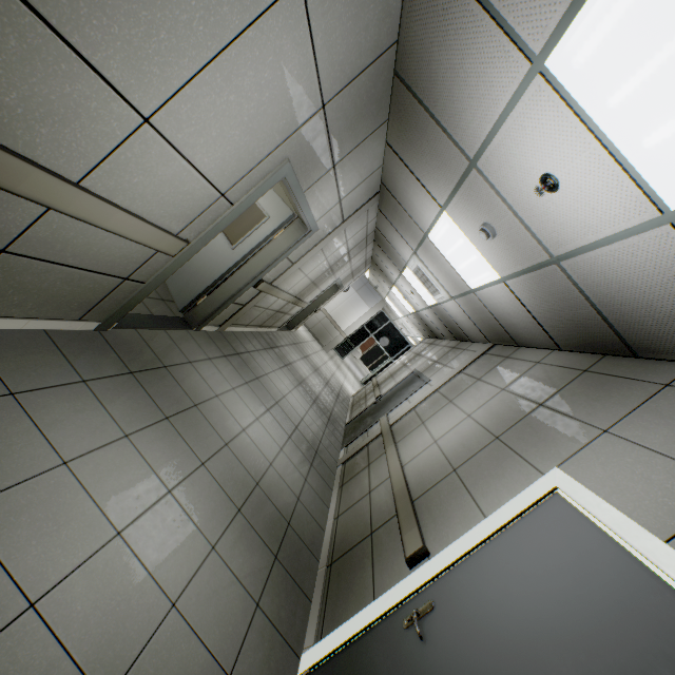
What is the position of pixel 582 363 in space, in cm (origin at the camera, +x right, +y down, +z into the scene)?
(228, 24, 314)

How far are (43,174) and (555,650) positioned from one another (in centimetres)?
297

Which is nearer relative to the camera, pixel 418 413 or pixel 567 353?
pixel 567 353

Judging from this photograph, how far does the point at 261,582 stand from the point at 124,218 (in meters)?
2.69

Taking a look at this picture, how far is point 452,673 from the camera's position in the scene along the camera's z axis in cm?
158

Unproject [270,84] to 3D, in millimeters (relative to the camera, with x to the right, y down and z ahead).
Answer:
(-399, -1504, 2010)

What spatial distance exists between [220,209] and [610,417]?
128 inches

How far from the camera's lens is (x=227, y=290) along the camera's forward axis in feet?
14.8

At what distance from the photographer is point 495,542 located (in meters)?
2.05

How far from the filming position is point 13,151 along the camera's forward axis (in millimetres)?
1349

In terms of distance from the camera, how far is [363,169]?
13.1 ft

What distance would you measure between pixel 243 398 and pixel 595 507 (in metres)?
3.73

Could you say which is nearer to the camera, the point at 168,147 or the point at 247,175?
the point at 168,147

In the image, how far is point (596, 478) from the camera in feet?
6.45

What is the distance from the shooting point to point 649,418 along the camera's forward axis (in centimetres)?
207

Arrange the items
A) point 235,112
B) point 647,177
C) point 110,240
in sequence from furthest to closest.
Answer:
1. point 110,240
2. point 235,112
3. point 647,177

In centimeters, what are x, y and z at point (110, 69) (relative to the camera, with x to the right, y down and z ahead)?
(-93, -110, 138)

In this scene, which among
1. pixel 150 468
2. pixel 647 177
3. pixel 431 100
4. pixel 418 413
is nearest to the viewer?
pixel 647 177

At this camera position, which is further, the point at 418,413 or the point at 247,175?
the point at 418,413

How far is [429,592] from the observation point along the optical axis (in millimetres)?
2078

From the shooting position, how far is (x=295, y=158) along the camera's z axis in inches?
112

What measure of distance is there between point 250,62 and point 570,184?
1948 mm

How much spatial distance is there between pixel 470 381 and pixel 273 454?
2.88m
